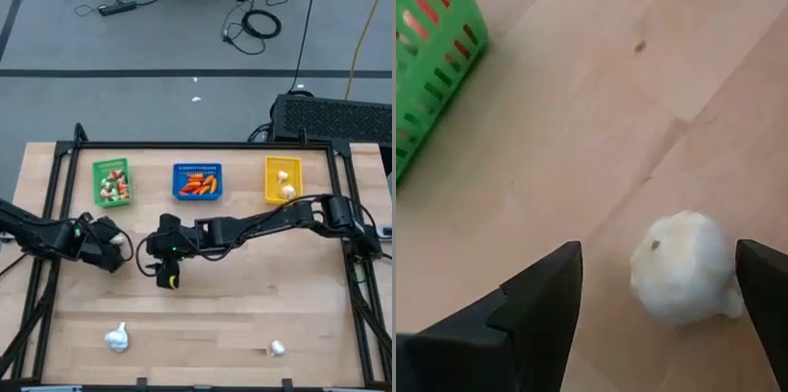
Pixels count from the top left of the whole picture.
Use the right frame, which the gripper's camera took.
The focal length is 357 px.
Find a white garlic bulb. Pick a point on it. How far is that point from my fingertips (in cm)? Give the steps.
Where the fingertips would meet: pixel (657, 260), depth ≈ 11.0 cm
White garlic bulb: pixel (684, 266), depth ≈ 9.9 cm
Forward = object depth − fingertip depth = 9.9 − 11.0 = -1.1 cm
Right of the fingertips ≈ 0.7 cm
Down from the fingertips ≈ 0.0 cm
Total distance = √(forward² + right² + down²) = √((-1.1)² + 0.7² + 0.0²) = 1.3 cm
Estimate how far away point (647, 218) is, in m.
0.135
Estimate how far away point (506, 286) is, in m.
0.073
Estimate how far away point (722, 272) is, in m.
0.102
